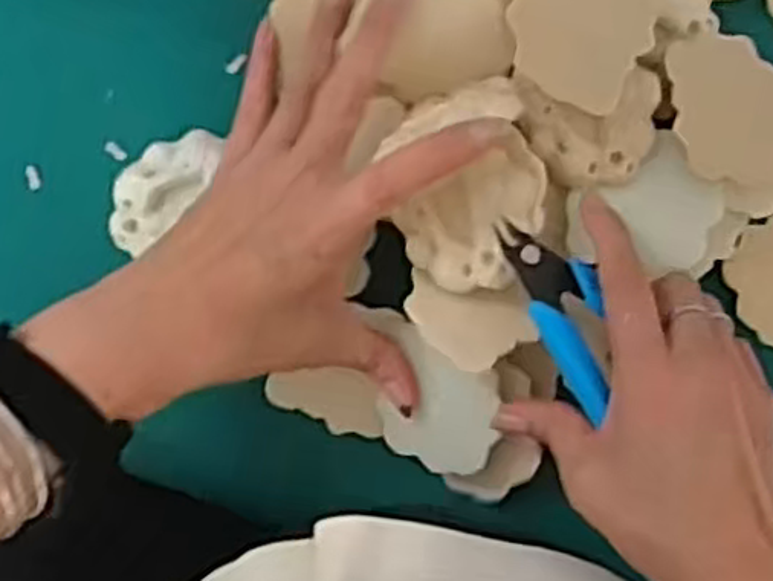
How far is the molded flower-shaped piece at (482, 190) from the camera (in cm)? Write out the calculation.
Endpoints: (433, 96), (501, 288)
True size ≈ 8.0 cm
Size in the image = √((501 - 433)² + (288 - 96)²) = 204 px
Focal length ≈ 1040 px
Depth = focal length · true size / size in the image = 1040 · 8.0 / 204 = 40.8 cm
